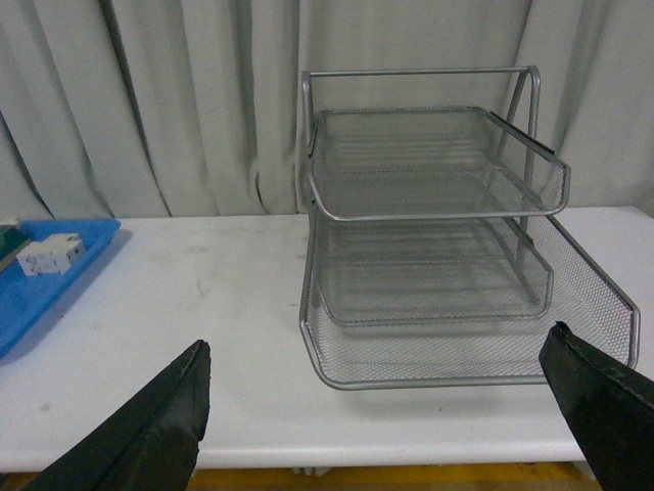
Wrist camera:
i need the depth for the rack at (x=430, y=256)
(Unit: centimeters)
approx. 61.6 cm
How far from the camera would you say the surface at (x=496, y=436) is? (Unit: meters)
approx. 0.365 m
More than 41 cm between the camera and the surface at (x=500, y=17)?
yes
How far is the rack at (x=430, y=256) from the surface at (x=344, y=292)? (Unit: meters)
approx. 0.153 m
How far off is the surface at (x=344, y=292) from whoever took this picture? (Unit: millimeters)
approx. 558 mm
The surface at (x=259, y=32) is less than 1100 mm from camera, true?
yes
